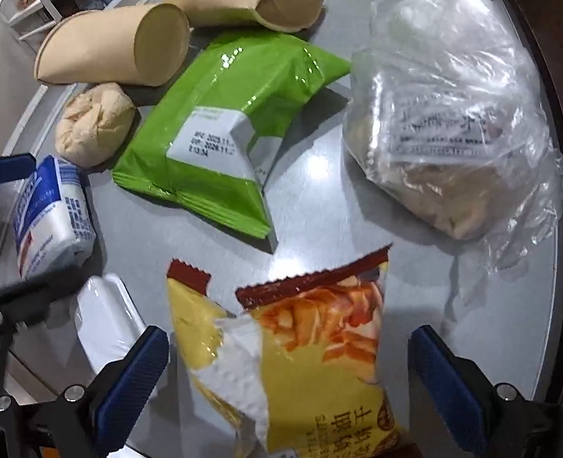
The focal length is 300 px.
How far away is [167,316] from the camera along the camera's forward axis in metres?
0.121

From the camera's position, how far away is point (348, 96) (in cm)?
14.4

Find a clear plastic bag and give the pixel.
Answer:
(450, 117)

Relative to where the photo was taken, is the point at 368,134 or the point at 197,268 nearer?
the point at 368,134

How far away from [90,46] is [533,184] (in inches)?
8.56

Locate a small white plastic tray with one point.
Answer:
[111,325]

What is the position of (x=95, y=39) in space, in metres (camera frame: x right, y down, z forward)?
(-0.106, -0.109, 0.118)

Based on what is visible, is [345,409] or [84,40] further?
[84,40]

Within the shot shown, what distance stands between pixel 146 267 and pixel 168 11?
5.61 inches

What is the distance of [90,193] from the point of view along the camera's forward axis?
0.476ft

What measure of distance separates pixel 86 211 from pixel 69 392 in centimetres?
9.7

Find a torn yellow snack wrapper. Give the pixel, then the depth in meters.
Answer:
[305, 378], 0.080 meters

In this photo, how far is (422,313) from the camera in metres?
0.109

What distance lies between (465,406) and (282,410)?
55 mm

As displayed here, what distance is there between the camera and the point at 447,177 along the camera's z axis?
84mm

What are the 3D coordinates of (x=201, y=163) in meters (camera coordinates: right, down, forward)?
(-0.030, -0.025, 0.107)

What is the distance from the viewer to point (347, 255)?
0.393 ft

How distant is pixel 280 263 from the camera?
0.122 meters

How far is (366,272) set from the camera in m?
0.091

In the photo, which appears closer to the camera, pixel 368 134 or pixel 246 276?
pixel 368 134
